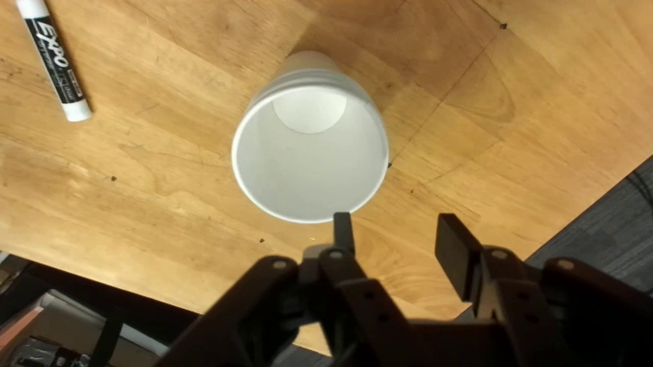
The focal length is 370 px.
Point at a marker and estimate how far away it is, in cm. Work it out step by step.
Location: (42, 17)
Edges: (43, 63), (66, 53)
Size in pixels = √((66 − 43)² + (63 − 53)²) = 25 px
True size ≈ 1.8 cm
Distance = focal length × true size ÷ size in pixels = 370 × 1.8 ÷ 25 = 26.6 cm
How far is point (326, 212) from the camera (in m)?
0.246
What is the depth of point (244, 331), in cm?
9.0
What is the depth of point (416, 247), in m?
0.441
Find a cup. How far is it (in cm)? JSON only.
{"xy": [309, 148], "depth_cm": 30.6}
